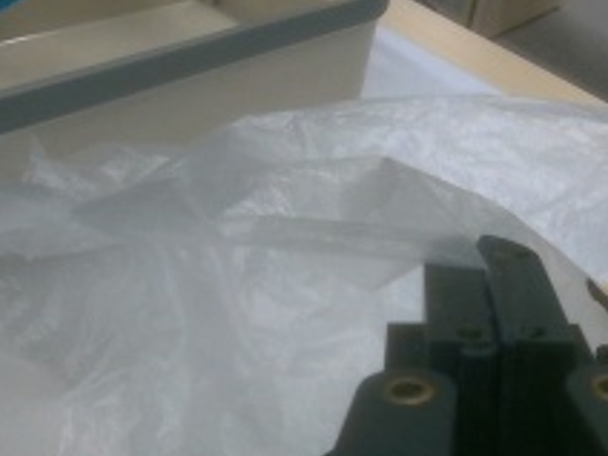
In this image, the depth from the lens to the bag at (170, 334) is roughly 11 inches.
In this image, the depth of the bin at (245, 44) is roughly 11 inches.
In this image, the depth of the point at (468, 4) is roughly 68 inches.
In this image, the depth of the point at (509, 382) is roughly 3 inches.
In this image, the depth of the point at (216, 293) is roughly 11 inches.
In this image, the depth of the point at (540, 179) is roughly 10 inches.
